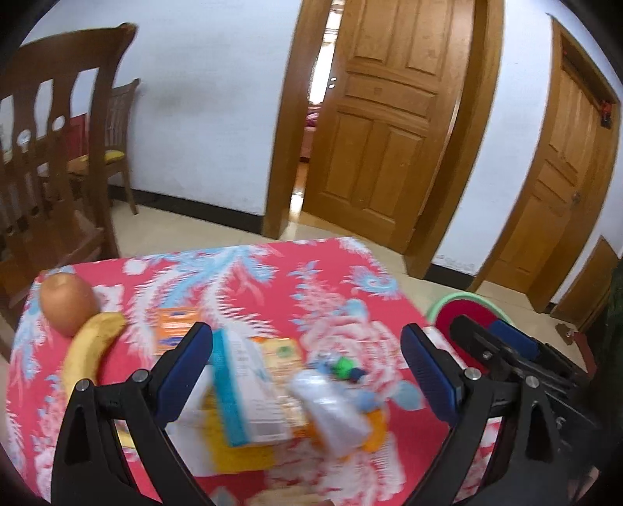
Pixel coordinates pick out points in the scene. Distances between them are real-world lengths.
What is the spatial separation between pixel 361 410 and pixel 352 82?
1517 mm

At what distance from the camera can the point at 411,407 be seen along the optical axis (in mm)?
188

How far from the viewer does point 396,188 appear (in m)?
1.322

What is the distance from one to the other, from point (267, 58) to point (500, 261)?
193.2 centimetres

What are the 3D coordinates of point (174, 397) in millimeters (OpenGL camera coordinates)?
(-47, -50, -64)

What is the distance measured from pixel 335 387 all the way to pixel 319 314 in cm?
12.4

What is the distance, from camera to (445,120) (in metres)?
0.981

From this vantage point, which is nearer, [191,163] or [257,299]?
[257,299]

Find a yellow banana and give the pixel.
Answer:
(91, 350)

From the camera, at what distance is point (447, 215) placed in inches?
42.14

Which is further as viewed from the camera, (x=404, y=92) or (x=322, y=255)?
(x=404, y=92)

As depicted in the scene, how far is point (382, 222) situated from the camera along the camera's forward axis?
1458mm

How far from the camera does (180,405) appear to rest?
0.066 m

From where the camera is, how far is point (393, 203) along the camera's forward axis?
1.373 meters

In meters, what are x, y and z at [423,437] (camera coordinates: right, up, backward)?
(0.109, -0.172, -0.160)

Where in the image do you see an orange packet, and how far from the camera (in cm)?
[175, 323], 17.3 cm

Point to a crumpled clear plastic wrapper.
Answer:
(331,408)

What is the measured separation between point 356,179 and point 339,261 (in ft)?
3.896

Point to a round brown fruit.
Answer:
(65,304)

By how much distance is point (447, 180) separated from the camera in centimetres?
102.4

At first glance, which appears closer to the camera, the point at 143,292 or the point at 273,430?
the point at 273,430
